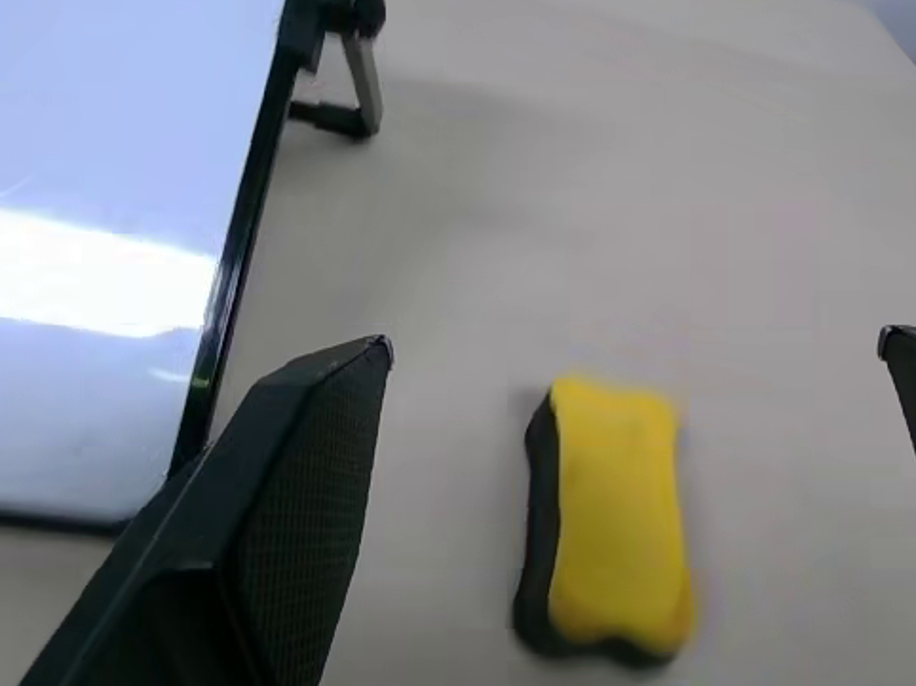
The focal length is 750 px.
How much length does the eraser have? Tell me briefly.

Looks like 67mm.

Find the true width of the eraser. Tell me briefly.

Maybe 38mm.

The eraser is how far from the camera? Tell me briefly.

177mm from the camera.

